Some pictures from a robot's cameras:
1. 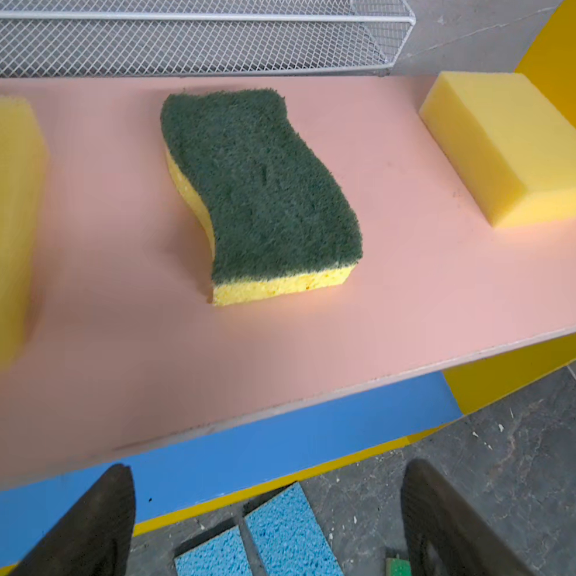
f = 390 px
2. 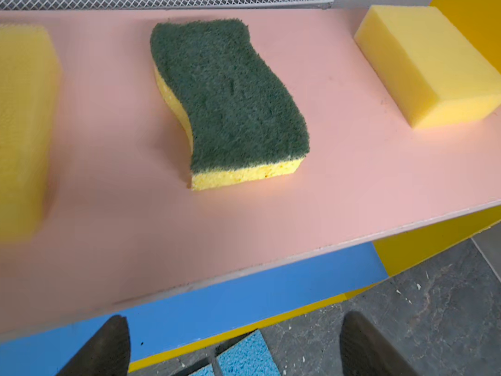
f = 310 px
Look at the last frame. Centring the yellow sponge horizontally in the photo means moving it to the left.
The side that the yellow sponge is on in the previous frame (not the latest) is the right.
